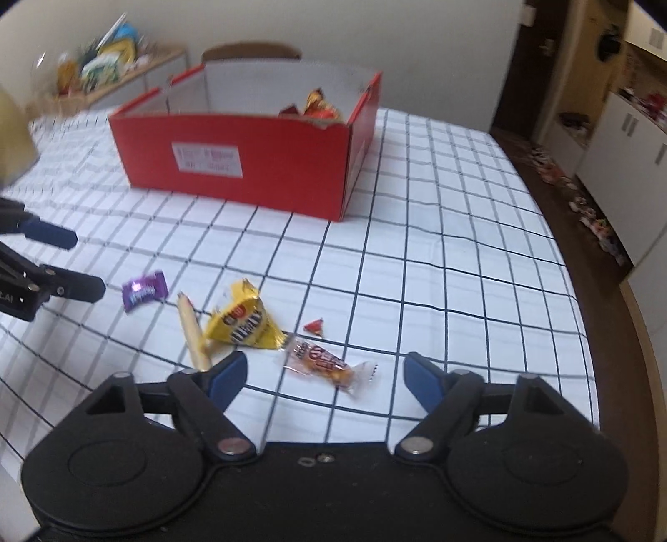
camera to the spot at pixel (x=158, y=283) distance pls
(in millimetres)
Approx. 236 millimetres.

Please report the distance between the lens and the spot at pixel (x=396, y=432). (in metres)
Approx. 0.18 metres.

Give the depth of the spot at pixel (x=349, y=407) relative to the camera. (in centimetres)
Approx. 19 centimetres.

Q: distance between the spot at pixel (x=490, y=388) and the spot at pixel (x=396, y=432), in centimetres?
Approx. 12 centimetres.

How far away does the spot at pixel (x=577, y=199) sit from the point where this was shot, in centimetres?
Approx. 164 centimetres.

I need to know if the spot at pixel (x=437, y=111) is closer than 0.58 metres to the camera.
Nope.

